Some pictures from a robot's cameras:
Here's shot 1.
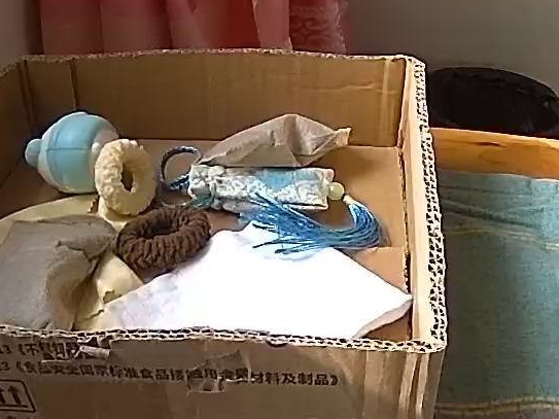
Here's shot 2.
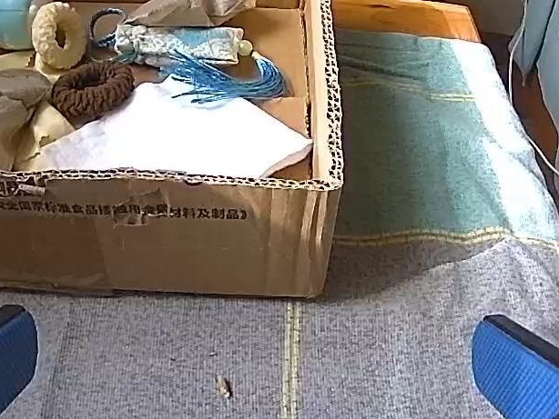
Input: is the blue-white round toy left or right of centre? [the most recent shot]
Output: Left.
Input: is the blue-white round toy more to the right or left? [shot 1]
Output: Left.
